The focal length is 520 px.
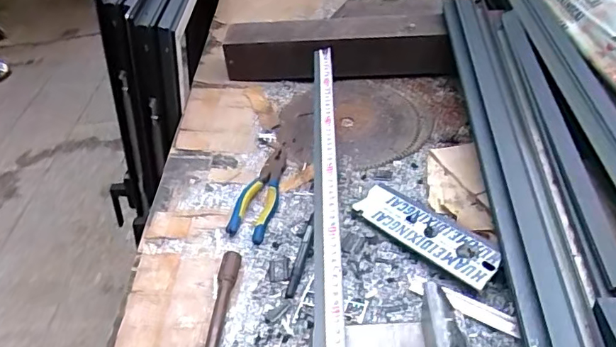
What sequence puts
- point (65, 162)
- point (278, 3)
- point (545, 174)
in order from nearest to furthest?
1. point (545, 174)
2. point (278, 3)
3. point (65, 162)

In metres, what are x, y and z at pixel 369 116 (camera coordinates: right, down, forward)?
(0.106, -0.097, 0.887)

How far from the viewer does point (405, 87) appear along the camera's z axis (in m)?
0.952

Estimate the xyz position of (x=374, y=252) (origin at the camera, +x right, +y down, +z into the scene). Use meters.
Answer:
(0.086, 0.102, 0.669)

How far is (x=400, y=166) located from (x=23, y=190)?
1583 millimetres

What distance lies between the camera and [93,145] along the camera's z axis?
2059mm

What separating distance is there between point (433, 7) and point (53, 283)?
134.6cm

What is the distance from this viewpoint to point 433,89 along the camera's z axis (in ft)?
3.118

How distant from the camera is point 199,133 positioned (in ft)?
2.858

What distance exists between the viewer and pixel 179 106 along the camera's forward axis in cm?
89.3

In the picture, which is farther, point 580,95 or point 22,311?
point 22,311

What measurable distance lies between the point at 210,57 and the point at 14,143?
1463 mm

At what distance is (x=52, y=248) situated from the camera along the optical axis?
1.665 meters

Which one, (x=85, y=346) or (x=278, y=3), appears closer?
(x=278, y=3)

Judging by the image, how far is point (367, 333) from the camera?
48.8 centimetres

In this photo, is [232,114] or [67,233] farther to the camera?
[67,233]

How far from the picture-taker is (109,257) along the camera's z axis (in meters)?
1.626

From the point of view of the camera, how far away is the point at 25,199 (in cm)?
183.1

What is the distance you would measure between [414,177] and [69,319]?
115.5 centimetres

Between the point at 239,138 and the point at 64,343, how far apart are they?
0.930m

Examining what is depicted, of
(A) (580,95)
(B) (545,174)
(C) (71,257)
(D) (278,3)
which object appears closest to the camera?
(B) (545,174)

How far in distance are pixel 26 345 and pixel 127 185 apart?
0.628 metres

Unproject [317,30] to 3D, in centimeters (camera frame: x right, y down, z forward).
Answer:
(1.8, -26.3, 94.8)
